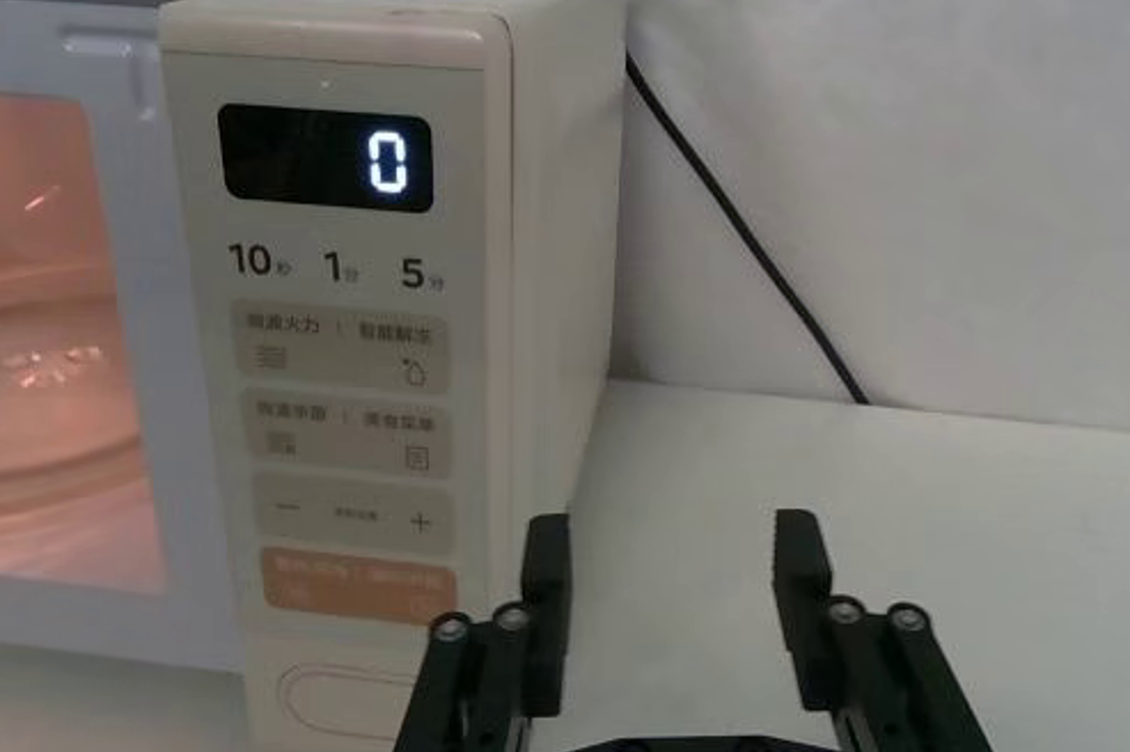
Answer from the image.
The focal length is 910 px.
distance from camera to the button seen at 296,505?
1) 25.2 cm
2) 43.1 cm
3) 73.5 cm
Answer: 1
Okay, and how long is the button seen at 296,505?
1) 0.7 cm
2) 5.7 cm
3) 2.8 cm
4) 1.4 cm
Answer: 2
